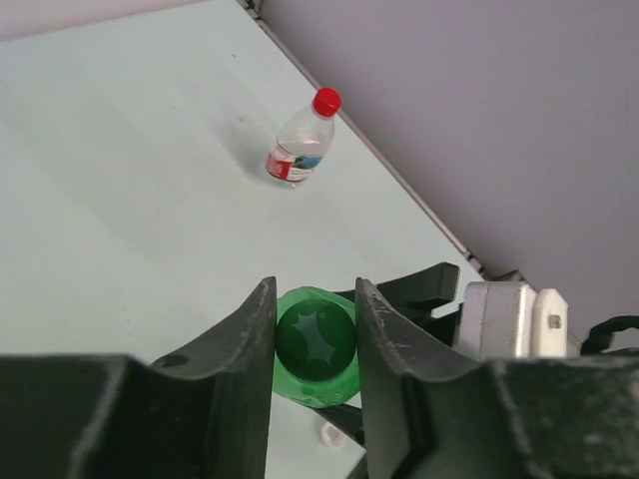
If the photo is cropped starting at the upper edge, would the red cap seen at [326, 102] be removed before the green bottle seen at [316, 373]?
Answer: yes
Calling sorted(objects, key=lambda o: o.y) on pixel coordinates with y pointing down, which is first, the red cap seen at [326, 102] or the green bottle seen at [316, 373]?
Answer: the red cap
